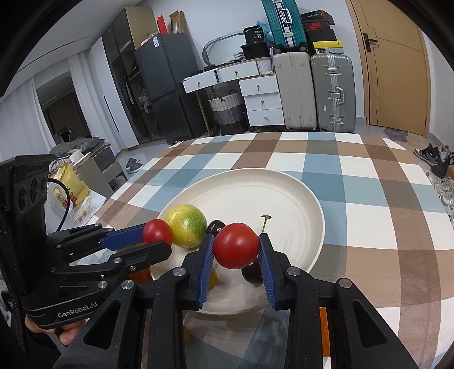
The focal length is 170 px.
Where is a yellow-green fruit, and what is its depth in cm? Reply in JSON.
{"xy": [186, 222], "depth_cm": 16.9}
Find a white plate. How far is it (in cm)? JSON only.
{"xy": [240, 195], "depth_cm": 24.1}
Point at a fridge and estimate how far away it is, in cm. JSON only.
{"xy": [166, 59], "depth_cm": 135.4}
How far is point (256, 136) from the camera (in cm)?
41.3
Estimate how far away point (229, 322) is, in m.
0.12
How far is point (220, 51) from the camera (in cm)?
151.1
